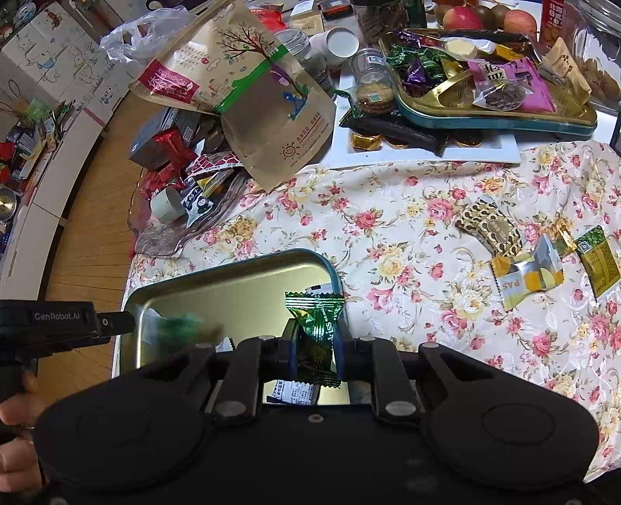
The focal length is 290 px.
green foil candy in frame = Yes.
